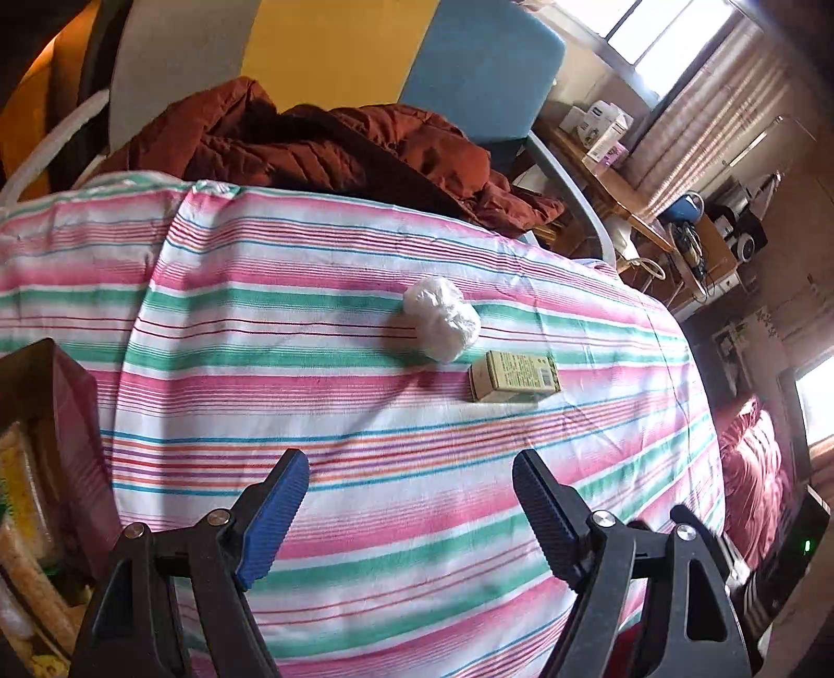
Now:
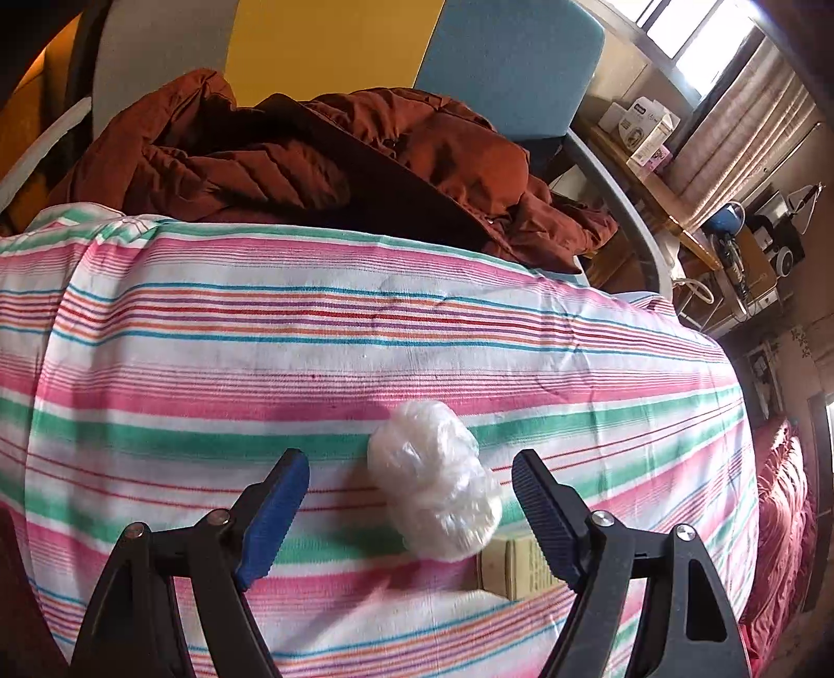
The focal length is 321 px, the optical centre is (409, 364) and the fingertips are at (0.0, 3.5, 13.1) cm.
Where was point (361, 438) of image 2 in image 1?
[396, 301]
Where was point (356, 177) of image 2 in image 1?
[370, 168]
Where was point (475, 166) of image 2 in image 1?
[451, 162]
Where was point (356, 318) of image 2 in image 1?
[386, 244]
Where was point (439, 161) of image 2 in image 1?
[427, 159]
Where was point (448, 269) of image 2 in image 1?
[436, 224]
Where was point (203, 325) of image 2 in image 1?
[294, 240]
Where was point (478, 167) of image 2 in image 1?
[454, 163]
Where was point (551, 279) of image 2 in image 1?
[505, 236]
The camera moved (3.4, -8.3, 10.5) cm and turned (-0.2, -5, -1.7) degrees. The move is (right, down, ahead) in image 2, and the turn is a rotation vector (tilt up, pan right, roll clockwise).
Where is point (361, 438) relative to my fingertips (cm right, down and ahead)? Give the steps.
In image 1: (396, 301)
Lens distortion: small
Without the rotation = (396, 301) rotated by (0.2, 5, 1.7) degrees = (426, 300)
Parallax in y = 300 - 438 = -138 px
Pixels from centre = 300 - 364 = -64 px
Depth = (focal length × move down - pixels from centre × move ahead) / parallax = (321 × (-8.3) - (-64) × 10.5) / (-138) = (-2664.3 - (-672)) / (-138) = -1992.3 / (-138) = 14.4 cm
Right of the camera = (x - centre x) × depth / focal length = (361 - 409) × 14.4 / 321 = -2.2 cm
Down from the camera = (y - centre y) × depth / focal length = (438 - 364) × 14.4 / 321 = 3.3 cm
From the fingertips = (right, down, depth) - fingertips = (-2.2, 3.3, 14.4) - (0.0, 3.5, 13.1) = (-2.2, -0.2, 1.3) cm
Would closing now pinch that exact spot? maybe
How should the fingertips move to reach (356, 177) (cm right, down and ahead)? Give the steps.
In image 1: (370, 168)
Lens distortion: significant, but it mostly cancels in the depth
Without the rotation = (370, 168) rotated by (0.2, 5, 1.7) degrees = (404, 167)
Parallax in x = 404 - 356 = 48 px
Pixels from centre = 404 - 409 = -5 px
Depth = (focal length × move right - pixels from centre × move ahead) / parallax = (321 × 3.4 - (-5) × 10.5) / 48 = (1091.4 - (-52.5)) / 48 = 1143.9 / 48 = 23.8 cm
Right of the camera ≈ -4.6 cm
Down from the camera ≈ -15.9 cm
From the fingertips = (right, down, depth) - fingertips = (-4.6, -15.9, 23.8) - (0.0, 3.5, 13.1) = (-4.6, -19.4, 10.7) cm
Would closing now pinch that exact spot? no
